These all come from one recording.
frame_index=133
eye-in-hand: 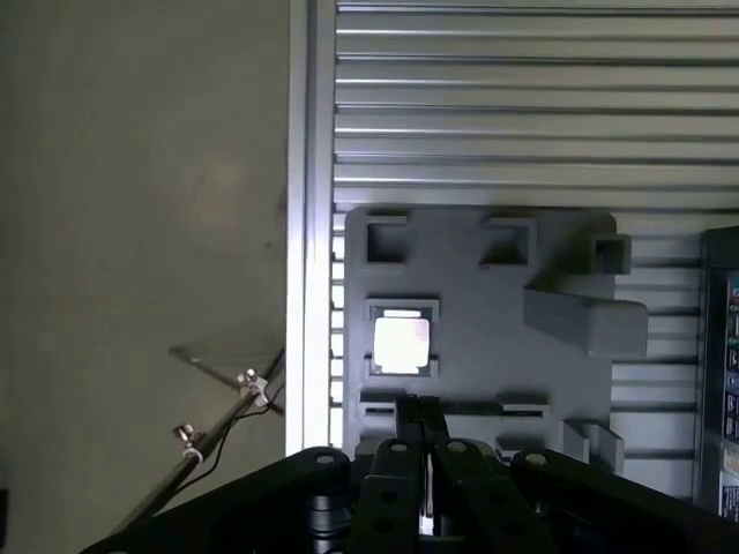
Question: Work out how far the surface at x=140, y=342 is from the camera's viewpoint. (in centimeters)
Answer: It's about 120.6cm away.

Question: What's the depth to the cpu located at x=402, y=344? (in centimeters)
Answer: Looks like 34.9cm.

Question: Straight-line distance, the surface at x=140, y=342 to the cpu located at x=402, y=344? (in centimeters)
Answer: roughly 107.3cm

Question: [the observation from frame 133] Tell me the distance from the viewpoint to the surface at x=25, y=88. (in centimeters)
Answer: About 120.8cm from the camera.

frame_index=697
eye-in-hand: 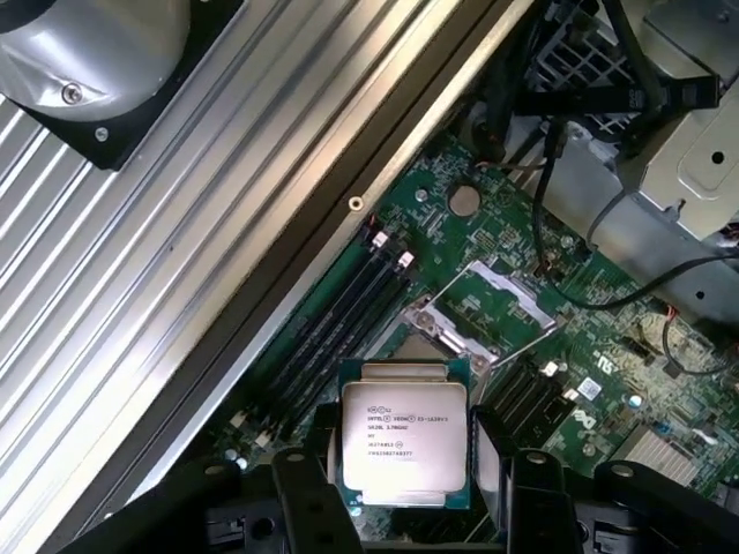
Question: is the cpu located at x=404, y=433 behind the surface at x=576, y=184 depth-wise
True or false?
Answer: False

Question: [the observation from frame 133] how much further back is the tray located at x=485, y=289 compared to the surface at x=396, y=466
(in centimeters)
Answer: Close to 26.2cm.

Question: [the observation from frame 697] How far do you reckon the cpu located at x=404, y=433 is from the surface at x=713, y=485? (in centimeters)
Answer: approx 28.9cm

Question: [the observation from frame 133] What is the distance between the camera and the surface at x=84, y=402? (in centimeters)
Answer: 121.5cm.

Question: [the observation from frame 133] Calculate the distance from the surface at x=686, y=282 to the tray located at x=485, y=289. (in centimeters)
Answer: Estimated: 16.6cm.

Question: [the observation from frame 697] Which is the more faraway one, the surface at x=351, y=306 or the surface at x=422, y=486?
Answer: It's the surface at x=351, y=306.

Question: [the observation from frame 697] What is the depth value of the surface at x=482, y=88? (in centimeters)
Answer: Approximately 30.4cm.

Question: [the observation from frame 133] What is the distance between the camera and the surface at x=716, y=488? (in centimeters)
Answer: The surface at x=716, y=488 sits about 35.4cm away.

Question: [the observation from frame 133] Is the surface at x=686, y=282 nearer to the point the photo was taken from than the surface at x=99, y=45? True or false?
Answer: True

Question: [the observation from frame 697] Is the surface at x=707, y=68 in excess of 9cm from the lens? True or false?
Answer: True

